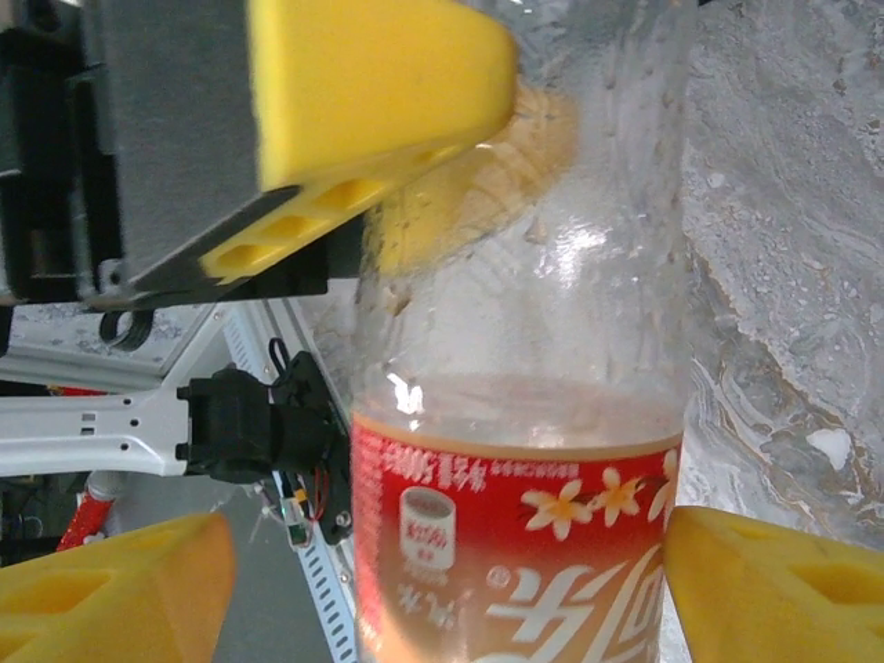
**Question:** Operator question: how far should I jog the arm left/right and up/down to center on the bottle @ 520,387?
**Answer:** 10 millimetres to the right, 30 millimetres up

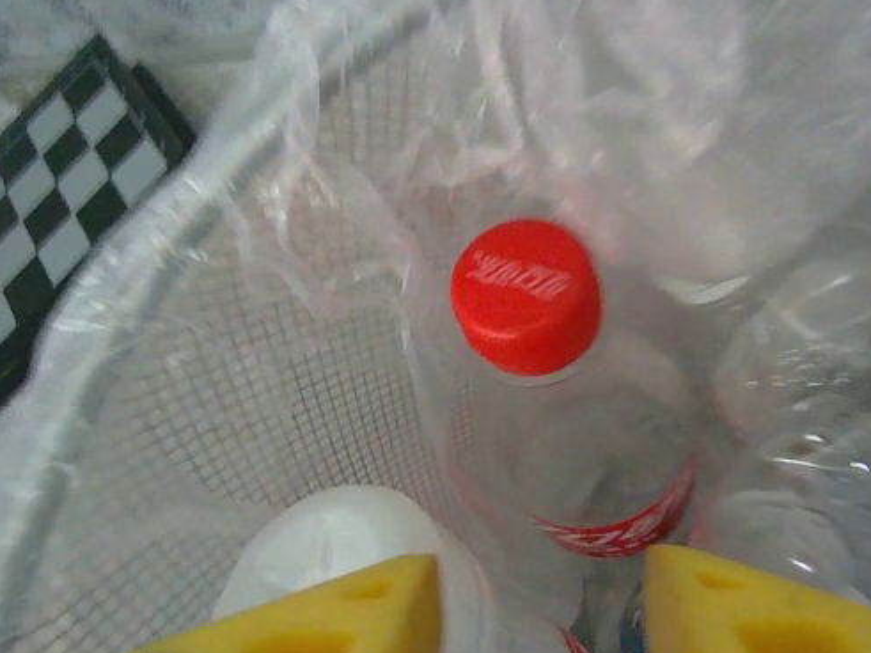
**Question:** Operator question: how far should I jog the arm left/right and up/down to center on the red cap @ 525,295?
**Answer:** 3 millimetres to the left, 19 millimetres up

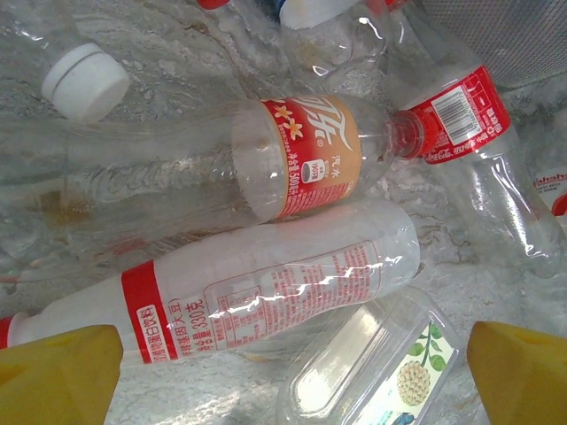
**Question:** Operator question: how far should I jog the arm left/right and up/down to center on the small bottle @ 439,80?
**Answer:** 97 millimetres to the right, 53 millimetres up

